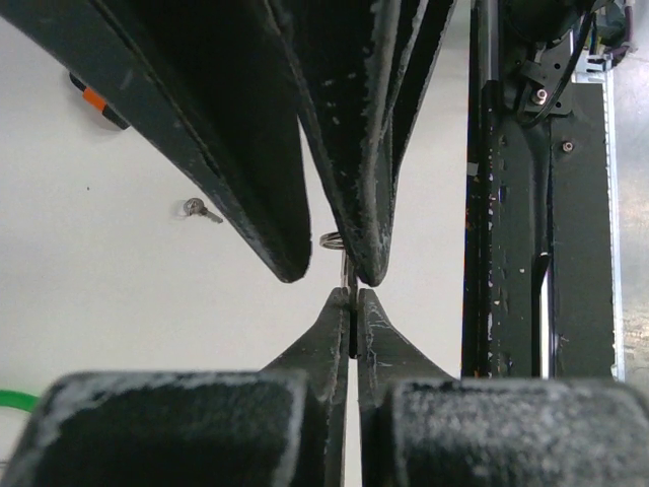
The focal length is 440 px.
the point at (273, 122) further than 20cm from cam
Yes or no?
no
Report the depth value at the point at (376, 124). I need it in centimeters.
6.7cm
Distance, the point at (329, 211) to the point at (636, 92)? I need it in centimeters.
33.3cm
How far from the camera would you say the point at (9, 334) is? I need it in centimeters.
37.5cm
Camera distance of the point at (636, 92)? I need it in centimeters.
41.0cm
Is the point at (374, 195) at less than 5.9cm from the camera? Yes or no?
no
